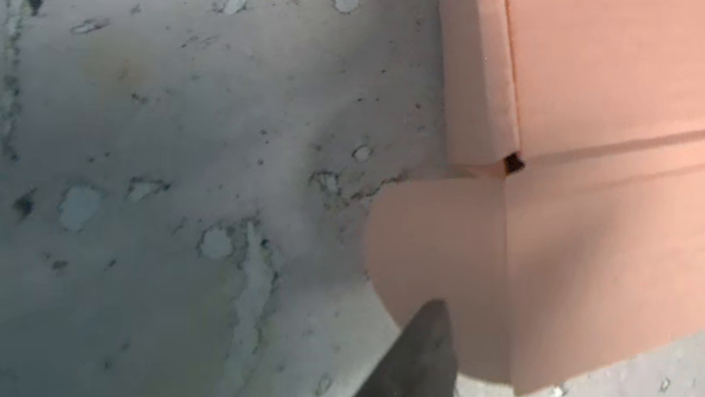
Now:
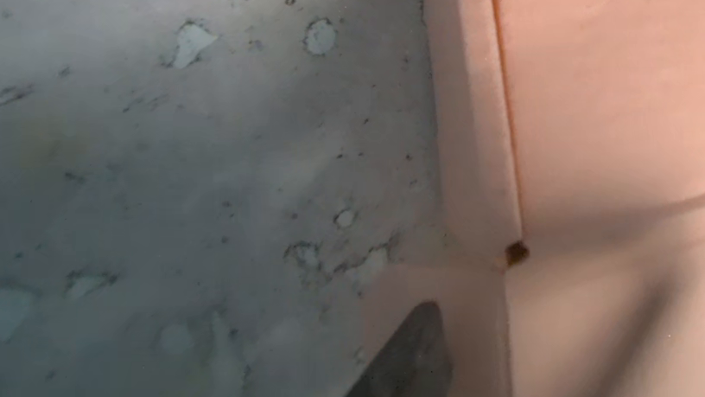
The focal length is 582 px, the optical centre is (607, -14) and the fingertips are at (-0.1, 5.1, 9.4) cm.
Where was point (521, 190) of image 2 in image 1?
[519, 113]
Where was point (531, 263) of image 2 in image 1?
[525, 173]
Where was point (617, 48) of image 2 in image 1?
[600, 8]
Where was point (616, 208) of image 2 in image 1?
[595, 139]
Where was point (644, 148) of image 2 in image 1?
[620, 91]
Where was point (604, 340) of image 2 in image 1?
[583, 247]
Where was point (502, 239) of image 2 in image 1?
[502, 150]
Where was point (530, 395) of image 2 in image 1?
[521, 285]
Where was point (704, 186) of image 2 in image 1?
[670, 128]
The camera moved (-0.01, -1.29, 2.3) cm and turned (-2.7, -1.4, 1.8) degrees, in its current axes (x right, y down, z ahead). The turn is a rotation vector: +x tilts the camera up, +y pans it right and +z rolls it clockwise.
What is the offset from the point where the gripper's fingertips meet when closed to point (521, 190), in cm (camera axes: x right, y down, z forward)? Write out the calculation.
Match in image 1: (519, 113)
Lens distortion: small
With the camera's turn undone = (519, 113) rotated by (2.7, 1.4, -1.8) degrees = (538, 87)
Parallax in y = 87 - 190 = -103 px
Pixels from centre = 87 - (-14) = 101 px
Depth = (focal length * move down - pixels from centre * move ahead) / parallax = (582 * (-1.29) - 101 * 2.3) / (-103) = (-750.78 - 232.3) / (-103) = -983.08 / (-103) = 9.5 cm
Right of the camera ≈ -1.4 cm
Down from the camera ≈ 3.1 cm
From the fingertips = (right, down, depth) - fingertips = (-1.4, 3.1, 9.5) - (-0.1, 5.1, 9.4) = (-1.3, -2.0, 0.1) cm
Between the fingers? maybe
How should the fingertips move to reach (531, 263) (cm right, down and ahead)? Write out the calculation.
Match in image 1: (525, 173)
Lens distortion: small
With the camera's turn undone = (525, 173) rotated by (2.7, 1.4, -1.8) degrees = (546, 145)
Parallax in y = 145 - 263 = -118 px
Pixels from centre = 145 - (-14) = 159 px
Depth = (focal length * move down - pixels from centre * move ahead) / parallax = (582 * (-1.29) - 159 * 2.3) / (-118) = (-750.78 - 365.7) / (-118) = -1116.48 / (-118) = 9.5 cm
Right of the camera ≈ -1.2 cm
Down from the camera ≈ 4.2 cm
From the fingertips = (right, down, depth) - fingertips = (-1.2, 4.2, 9.5) - (-0.1, 5.1, 9.4) = (-1.1, -0.9, 0.1) cm
Between the fingers? yes
